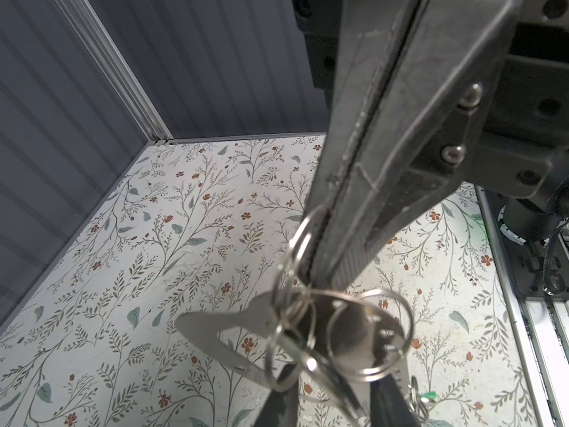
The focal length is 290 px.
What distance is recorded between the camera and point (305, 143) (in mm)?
617

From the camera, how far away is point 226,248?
496mm

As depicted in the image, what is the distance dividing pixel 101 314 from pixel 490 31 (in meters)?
0.553

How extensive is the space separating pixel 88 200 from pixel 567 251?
0.841 m

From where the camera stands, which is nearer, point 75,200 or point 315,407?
point 315,407

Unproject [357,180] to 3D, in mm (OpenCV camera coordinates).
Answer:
(18, -8, 69)

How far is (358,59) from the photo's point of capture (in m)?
0.075

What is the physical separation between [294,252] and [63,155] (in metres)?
0.704

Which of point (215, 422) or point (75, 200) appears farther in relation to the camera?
point (75, 200)

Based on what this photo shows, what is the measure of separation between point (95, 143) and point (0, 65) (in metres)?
0.175

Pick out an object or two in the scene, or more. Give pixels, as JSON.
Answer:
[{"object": "round-headed key", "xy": [365, 346]}, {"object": "split ring", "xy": [298, 245]}, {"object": "keyring", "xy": [424, 396]}]

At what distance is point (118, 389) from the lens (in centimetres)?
40.1

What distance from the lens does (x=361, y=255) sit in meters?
0.079

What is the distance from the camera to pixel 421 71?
0.220 ft

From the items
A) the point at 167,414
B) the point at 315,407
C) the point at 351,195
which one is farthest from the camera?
the point at 167,414

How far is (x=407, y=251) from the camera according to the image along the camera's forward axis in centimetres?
39.6

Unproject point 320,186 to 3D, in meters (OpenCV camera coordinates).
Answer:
(0.009, -0.006, 0.072)

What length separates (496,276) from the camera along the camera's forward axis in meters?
0.338
